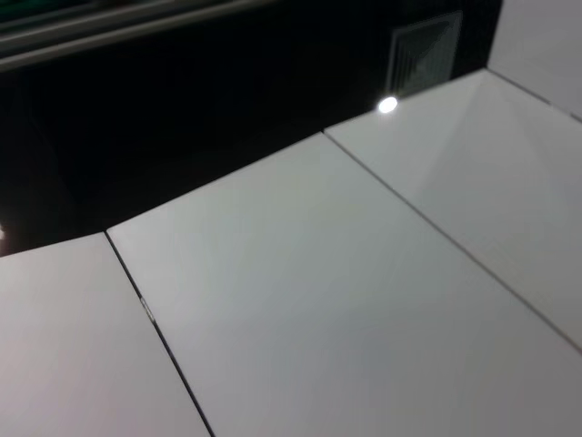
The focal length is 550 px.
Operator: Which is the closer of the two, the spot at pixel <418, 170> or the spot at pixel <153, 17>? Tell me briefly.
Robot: The spot at pixel <418, 170> is closer to the camera.
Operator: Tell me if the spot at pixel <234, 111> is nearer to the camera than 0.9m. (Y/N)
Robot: N.
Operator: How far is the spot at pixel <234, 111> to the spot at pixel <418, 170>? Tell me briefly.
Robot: That's roughly 1.36m.
